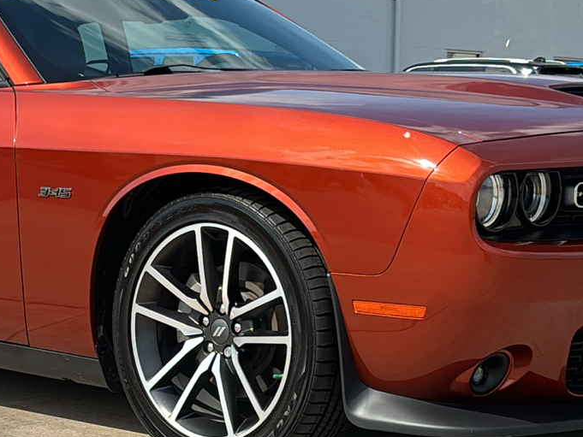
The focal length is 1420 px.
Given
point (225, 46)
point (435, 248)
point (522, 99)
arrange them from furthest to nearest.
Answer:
point (225, 46) → point (522, 99) → point (435, 248)

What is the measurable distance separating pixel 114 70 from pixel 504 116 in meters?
1.29

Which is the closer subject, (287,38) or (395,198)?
(395,198)

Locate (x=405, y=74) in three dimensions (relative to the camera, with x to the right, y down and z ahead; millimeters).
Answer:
(350, -445, 4462)

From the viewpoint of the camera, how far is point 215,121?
361 cm

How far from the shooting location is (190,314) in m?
3.74

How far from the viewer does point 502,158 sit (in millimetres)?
3252

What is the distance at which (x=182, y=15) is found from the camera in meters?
4.71

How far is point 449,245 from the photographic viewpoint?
3227 mm

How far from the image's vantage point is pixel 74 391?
4.77 metres

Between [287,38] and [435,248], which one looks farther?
[287,38]

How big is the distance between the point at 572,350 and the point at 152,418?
111 cm

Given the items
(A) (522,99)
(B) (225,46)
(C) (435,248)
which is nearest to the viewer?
(C) (435,248)

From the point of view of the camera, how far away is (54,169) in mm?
3873

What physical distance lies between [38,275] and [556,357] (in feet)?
4.79

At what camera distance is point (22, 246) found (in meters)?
3.98

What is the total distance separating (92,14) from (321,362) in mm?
1607

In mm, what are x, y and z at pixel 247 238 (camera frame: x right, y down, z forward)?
(-109, 49, 3542)

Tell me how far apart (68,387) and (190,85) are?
136cm

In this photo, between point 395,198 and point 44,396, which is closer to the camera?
point 395,198

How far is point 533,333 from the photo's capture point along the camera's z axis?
3.34m

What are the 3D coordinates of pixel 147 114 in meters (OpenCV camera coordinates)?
(-0.38, -0.28, 3.76)

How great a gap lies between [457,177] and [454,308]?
11.8 inches
